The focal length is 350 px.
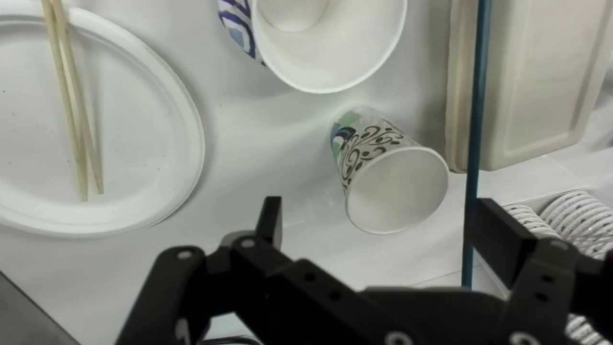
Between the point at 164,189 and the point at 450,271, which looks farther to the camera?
the point at 450,271

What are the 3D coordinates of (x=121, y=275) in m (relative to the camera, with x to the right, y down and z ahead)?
(-0.225, 0.122, 0.421)

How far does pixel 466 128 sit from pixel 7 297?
1.719 ft

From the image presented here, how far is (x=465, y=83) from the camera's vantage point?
312 mm

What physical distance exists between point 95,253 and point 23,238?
0.068 meters

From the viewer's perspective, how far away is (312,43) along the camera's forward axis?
0.280m

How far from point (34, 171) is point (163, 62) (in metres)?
0.167

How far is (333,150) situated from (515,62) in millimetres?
168

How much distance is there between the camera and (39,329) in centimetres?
42.7

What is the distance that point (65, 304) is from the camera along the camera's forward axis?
43.1cm

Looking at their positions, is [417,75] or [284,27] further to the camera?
[417,75]

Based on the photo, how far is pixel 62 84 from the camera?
276 millimetres

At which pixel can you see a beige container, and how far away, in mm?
[536,86], 301 mm

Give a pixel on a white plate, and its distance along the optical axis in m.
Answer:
(143,191), 0.358 m

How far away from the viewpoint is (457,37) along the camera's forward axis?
29.4 centimetres

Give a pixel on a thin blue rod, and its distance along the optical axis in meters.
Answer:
(477, 96), 0.262 meters

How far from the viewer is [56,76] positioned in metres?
0.283

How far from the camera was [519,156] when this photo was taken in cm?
34.4

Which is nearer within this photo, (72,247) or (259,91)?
(259,91)

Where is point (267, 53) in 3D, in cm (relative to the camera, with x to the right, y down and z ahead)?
(-2.3, -6.7, 19.7)
